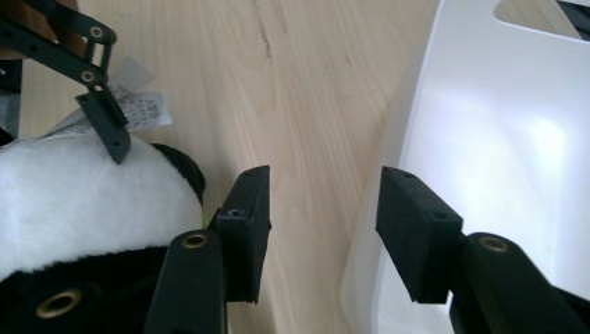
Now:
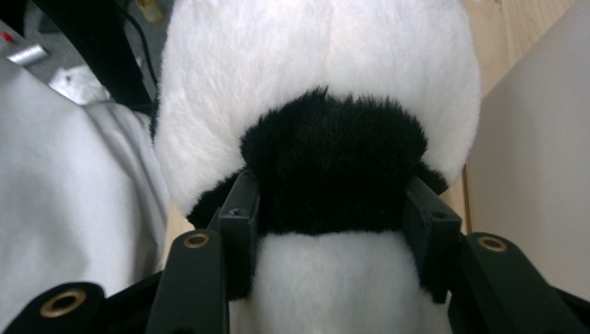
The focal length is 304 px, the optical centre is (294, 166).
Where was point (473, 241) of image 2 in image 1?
on the gripper
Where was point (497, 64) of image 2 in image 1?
[269, 109]
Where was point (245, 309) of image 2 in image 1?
out of view
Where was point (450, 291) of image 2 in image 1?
on the gripper
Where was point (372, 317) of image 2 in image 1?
out of view
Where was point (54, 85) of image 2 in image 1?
out of view
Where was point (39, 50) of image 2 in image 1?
out of view
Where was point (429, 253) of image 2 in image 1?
on the gripper
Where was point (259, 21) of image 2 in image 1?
out of view
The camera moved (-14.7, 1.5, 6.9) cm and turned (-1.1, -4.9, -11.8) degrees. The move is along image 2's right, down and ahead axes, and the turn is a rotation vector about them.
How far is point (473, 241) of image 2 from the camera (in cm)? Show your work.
Same point in image 1: it moves with the camera, so can't triangulate
Depth by eye ≈ 6.6 cm
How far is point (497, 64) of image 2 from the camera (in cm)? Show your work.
Same point in image 1: (269, 109)
Lens distortion: small
With the camera's turn undone = (269, 109) rotated by (1.1, 4.9, 11.8) degrees = (308, 102)
Shift in x = 308 - 497 = -189 px
Pixels from centre = 308 - 294 = 14 px
Depth = (focal length · move right - pixels from centre · move ahead) / shift = (304 · (-14.7) - 14 · 6.9) / (-189) = (-4468.8 - 96.6) / (-189) = -4565.4 / (-189) = 24.2 cm
